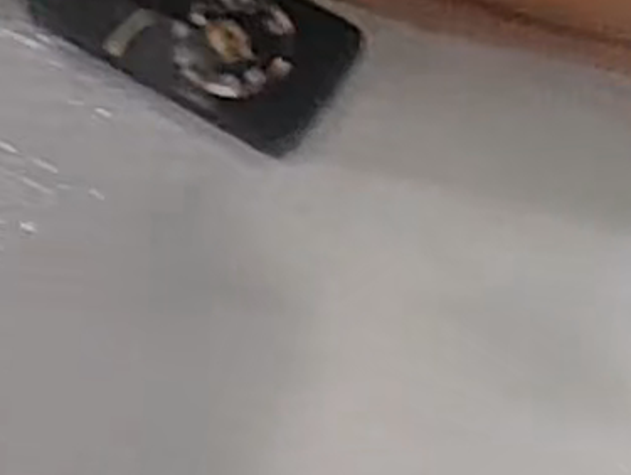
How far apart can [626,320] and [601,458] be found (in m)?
0.064

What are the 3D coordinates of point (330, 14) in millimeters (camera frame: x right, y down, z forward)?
(8, -111, 621)

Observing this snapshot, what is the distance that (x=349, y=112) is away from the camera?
0.608 metres

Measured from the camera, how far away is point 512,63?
603mm

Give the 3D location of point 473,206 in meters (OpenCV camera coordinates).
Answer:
(0.074, -0.015, 0.587)

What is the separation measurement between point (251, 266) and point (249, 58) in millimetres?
107

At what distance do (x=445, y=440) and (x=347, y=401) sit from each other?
0.153 ft

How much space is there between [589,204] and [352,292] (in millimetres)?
119

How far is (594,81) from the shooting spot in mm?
597

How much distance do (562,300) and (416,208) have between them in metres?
0.080

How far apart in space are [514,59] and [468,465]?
19.6cm

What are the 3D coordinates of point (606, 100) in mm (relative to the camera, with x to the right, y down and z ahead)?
(139, -65, 594)

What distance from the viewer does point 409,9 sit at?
582 millimetres

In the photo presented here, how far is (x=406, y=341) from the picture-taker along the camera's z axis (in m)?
0.568

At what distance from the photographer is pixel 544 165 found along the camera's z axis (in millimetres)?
590

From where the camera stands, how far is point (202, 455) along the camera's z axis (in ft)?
1.812

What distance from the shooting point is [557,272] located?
0.575 metres

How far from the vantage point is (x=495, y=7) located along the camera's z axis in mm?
566
